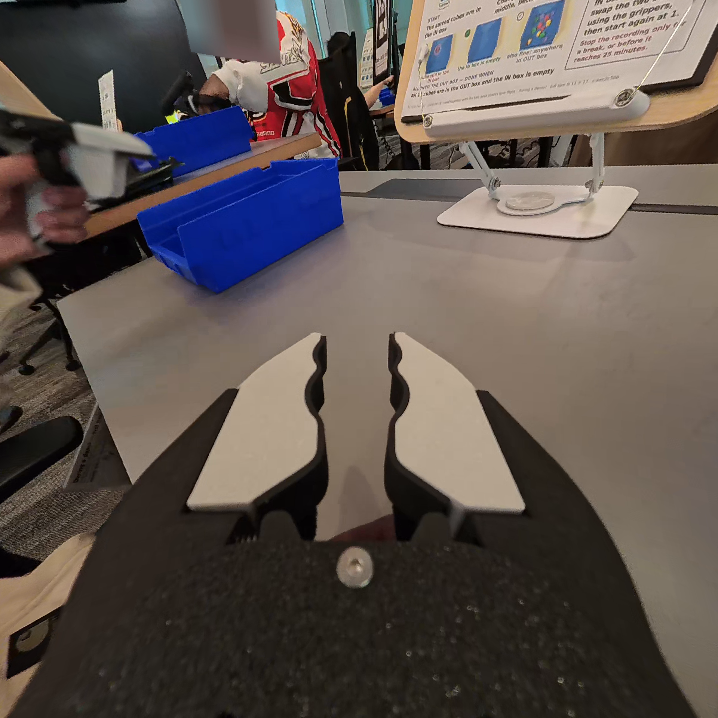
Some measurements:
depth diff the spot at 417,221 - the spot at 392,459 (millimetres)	425
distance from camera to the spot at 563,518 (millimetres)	60
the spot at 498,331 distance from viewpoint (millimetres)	271
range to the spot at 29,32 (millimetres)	2361
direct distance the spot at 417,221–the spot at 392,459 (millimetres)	501
